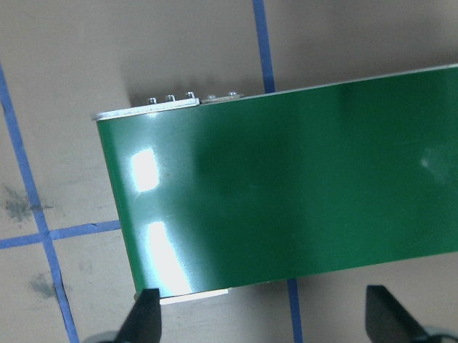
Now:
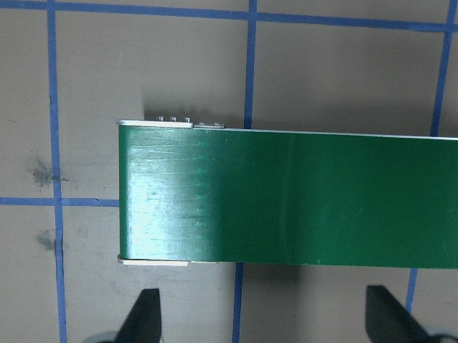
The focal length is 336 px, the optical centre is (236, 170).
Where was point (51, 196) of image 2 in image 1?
[36, 231]
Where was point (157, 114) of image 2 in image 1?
[146, 97]
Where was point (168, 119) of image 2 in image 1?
[163, 99]
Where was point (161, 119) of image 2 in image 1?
[154, 101]
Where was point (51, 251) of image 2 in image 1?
[52, 298]
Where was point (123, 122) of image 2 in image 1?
[100, 116]
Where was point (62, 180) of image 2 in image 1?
[45, 208]
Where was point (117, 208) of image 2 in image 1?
[121, 230]
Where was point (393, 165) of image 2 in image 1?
out of view
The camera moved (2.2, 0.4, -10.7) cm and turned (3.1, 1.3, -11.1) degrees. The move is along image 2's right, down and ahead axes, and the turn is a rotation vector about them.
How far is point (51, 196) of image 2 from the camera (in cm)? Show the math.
Same point in image 1: (36, 231)
Lens distortion: small
Without the rotation = (36, 231) rotated by (-3.1, -1.3, 11.1) degrees = (14, 209)
Parallax in x = 14 − 51 = -37 px
Pixels from centre = 14 − 236 = -222 px
Depth = (focal length × move right − pixels from centre × move ahead) / parallax = (336 × 2.2 − (-222) × (-10.7)) / (-37) = (739.2 − 2375.4) / (-37) = -1636.2 / (-37) = 44.2 cm
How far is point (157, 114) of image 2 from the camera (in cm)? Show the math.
Same point in image 1: (146, 97)
Lens distortion: small
Without the rotation = (146, 97) rotated by (-3.1, -1.3, 11.1) degrees = (153, 99)
Parallax in y = 99 − 114 = -15 px
Pixels from centre = 99 − 170 = -71 px
Depth = (focal length × move down − pixels from centre × move ahead) / parallax = (336 × 0.4 − (-71) × (-10.7)) / (-15) = (134.4 − 759.7) / (-15) = -625.3 / (-15) = 41.7 cm
